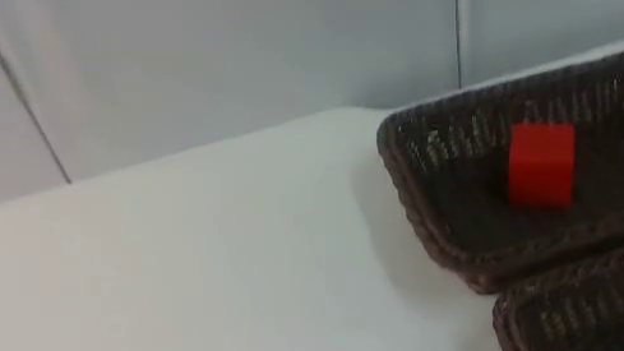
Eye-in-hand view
To grasp the red cube, what opening width is needed in cm?
=> roughly 4.9 cm
So how far away from us is the red cube in this picture in cm?
=> roughly 61.2 cm
